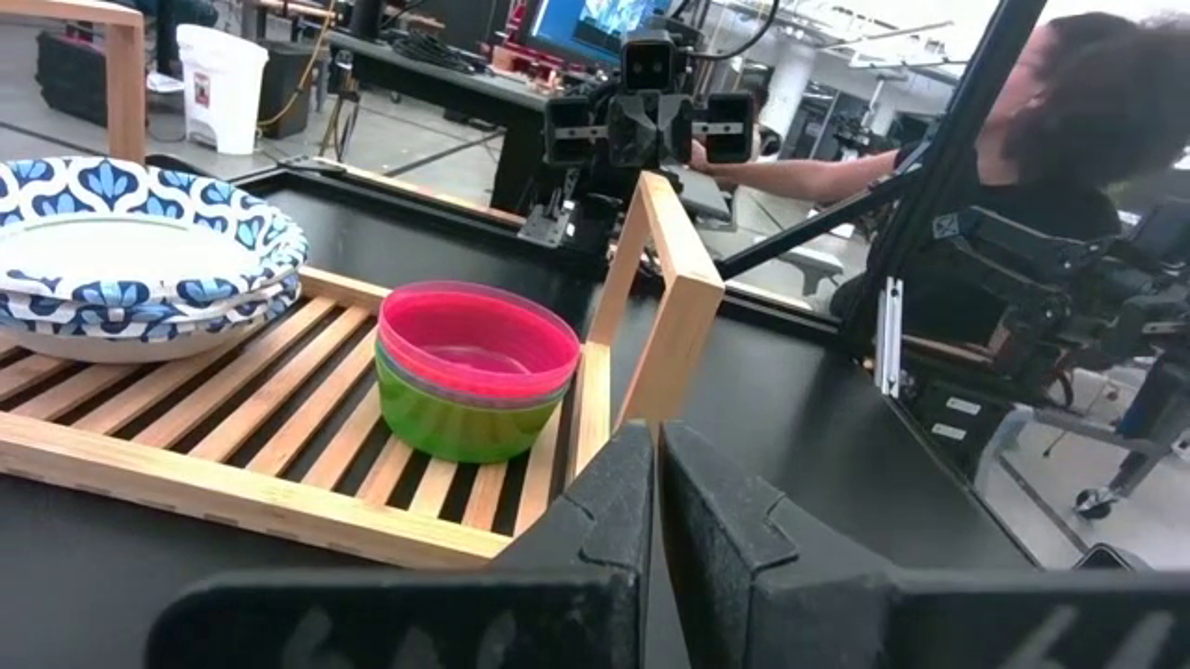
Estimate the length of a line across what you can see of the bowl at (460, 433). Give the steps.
Real size ~ 8.8 cm
Edge pixels: (380, 400), (535, 437)
Apparent size = sqrt((535 - 380)**2 + (437 - 400)**2) = 159 px
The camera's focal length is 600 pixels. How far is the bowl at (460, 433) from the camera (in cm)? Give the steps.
Distance from the camera = focal length * real size / apparent size = 600 * 8.8 / 159 = 33.2 cm
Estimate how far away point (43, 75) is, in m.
3.409
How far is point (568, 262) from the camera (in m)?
0.737
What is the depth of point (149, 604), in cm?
23.9
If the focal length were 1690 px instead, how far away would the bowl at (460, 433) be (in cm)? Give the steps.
Distance from the camera = focal length * real size / apparent size = 1690 * 8.8 / 159 = 93.5 cm
